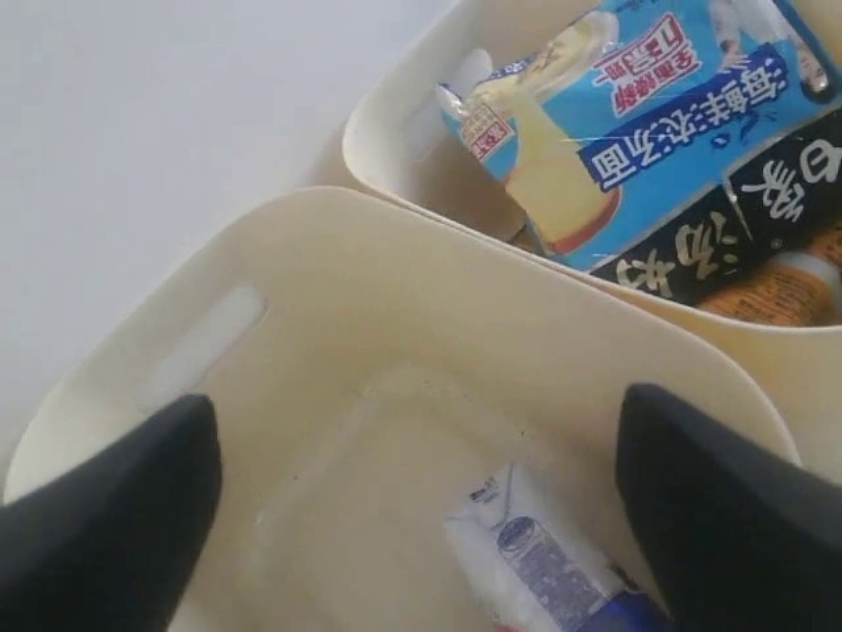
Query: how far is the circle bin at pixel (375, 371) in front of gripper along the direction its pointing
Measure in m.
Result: 0.232m.
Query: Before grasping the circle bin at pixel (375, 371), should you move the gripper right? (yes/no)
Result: No.
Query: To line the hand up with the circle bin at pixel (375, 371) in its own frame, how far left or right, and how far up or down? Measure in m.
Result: Left by 0.027m, down by 0.105m.
